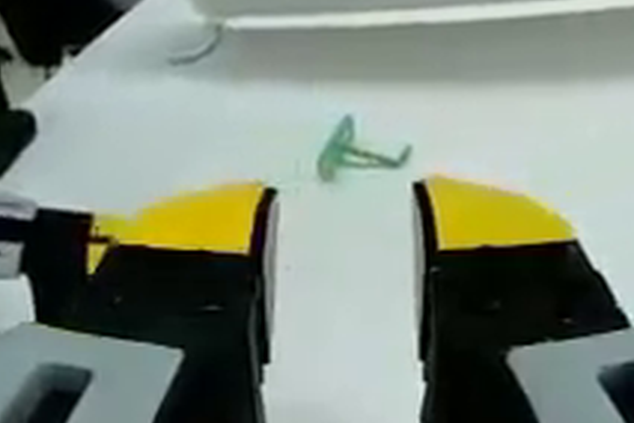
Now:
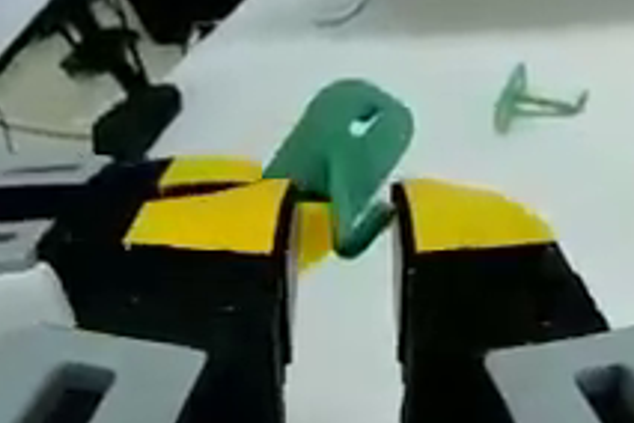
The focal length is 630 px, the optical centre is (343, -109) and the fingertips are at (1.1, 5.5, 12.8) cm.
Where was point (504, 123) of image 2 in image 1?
[329, 172]
